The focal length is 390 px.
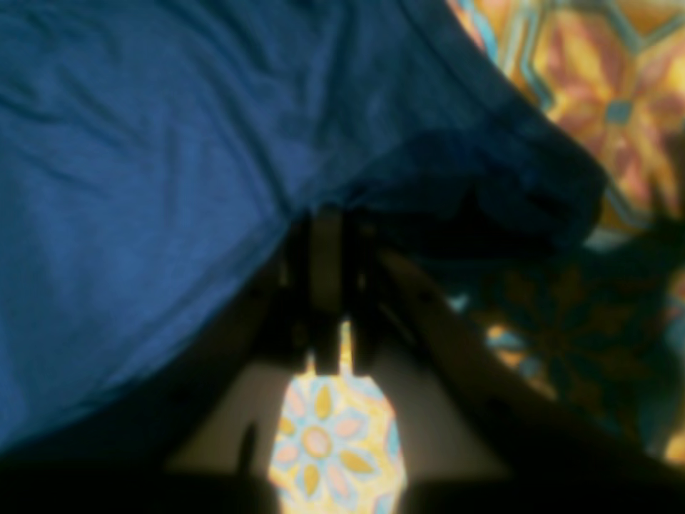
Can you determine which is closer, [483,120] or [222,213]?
[483,120]

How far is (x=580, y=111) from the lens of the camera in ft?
0.501

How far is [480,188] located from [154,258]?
0.623 ft

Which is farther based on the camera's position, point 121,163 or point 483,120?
point 121,163

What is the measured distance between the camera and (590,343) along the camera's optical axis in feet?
0.515

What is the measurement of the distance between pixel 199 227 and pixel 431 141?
13.6cm

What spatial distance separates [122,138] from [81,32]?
78mm

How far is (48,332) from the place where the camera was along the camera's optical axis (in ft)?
0.919

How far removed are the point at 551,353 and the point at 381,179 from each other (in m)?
0.104

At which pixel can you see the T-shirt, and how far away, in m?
(95,178), 0.252 m

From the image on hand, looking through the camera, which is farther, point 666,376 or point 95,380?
point 95,380

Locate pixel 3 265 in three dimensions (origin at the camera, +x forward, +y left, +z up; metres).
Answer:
(0.294, 0.260, -0.006)

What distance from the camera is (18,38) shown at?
270 millimetres

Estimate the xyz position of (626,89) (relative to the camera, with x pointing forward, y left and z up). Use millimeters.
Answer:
(147, -107, 63)

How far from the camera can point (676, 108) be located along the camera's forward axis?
0.142 metres

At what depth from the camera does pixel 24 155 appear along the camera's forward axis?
0.906ft

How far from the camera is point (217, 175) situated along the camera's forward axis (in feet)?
0.709

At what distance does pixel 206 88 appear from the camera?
0.216m
